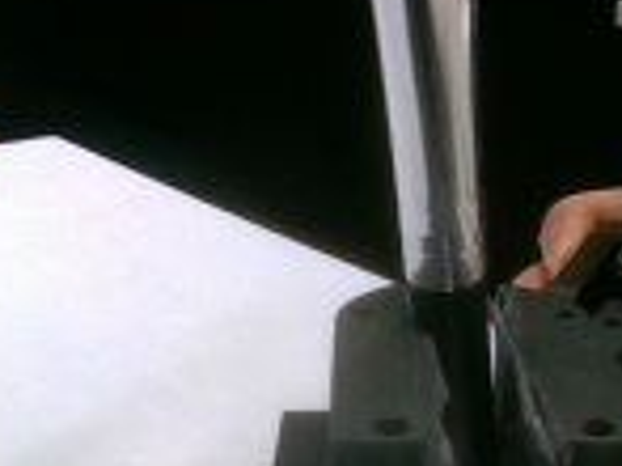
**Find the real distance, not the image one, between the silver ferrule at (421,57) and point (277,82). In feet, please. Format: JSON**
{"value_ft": 4.0}

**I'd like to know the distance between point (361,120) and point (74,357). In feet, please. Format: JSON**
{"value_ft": 3.0}

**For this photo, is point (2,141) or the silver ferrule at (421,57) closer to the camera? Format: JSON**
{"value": "silver ferrule at (421,57)"}

